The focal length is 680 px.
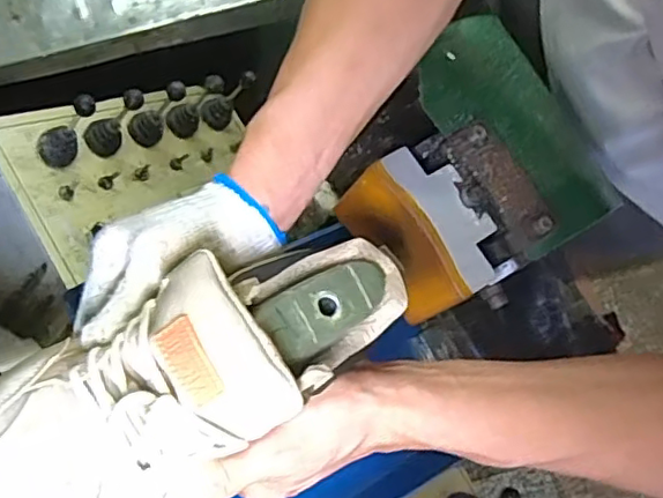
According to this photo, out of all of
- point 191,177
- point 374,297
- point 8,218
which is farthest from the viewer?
point 191,177

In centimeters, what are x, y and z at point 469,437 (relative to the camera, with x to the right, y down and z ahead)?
(7.1, 9.9, 37.5)

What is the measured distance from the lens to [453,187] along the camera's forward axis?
17.52 inches

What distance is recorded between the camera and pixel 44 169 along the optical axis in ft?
2.158

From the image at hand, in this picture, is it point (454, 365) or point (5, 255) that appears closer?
point (454, 365)

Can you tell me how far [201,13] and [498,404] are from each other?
60.5 centimetres

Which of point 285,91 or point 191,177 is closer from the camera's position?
point 285,91

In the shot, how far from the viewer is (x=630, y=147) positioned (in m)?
0.532

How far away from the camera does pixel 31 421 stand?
0.313m

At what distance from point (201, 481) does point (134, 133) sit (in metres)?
0.514

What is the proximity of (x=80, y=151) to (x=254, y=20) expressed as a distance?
0.281m

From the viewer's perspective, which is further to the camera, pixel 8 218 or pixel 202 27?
pixel 202 27

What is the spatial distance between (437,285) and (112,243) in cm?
20.3

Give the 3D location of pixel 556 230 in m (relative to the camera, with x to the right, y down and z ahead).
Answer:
(0.142, -0.012, 0.457)

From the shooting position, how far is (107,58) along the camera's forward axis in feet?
2.656

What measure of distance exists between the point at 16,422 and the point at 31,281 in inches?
14.39

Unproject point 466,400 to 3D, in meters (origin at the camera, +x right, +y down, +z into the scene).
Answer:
(0.071, 0.081, 0.382)

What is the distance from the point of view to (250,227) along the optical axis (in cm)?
38.7

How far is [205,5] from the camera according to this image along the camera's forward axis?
31.29 inches

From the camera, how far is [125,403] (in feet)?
1.030

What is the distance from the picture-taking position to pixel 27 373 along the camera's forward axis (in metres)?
0.340

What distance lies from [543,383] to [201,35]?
1.990 ft

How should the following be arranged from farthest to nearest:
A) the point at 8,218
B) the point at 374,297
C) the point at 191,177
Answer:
1. the point at 191,177
2. the point at 8,218
3. the point at 374,297
